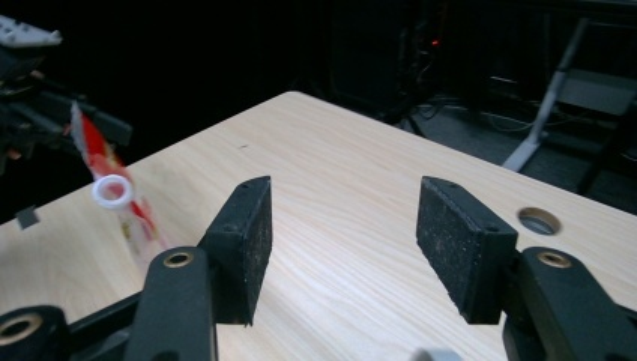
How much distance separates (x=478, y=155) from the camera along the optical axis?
5.039 feet

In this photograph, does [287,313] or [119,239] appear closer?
[287,313]

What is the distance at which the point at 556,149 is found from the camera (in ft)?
5.035

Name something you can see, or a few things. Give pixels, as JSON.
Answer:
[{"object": "pouch", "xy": [113, 181]}]

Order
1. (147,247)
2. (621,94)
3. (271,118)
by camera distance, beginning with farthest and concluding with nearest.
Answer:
(621,94), (271,118), (147,247)

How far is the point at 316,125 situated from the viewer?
62.1 centimetres

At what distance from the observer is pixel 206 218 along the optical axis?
0.444 m

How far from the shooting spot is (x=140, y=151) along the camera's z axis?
1250 mm

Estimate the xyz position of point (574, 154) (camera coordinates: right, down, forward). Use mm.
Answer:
(1190, -121, 1501)

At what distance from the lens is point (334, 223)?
42.6 centimetres

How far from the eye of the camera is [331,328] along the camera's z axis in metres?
0.318

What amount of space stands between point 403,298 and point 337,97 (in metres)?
1.508

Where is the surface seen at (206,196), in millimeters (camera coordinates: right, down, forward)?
(-164, 24, 479)

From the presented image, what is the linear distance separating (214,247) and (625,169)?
74.48 inches

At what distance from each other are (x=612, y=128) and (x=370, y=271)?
1923mm

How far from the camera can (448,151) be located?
0.539 m

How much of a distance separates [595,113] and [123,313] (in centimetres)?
216.0

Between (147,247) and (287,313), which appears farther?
(287,313)
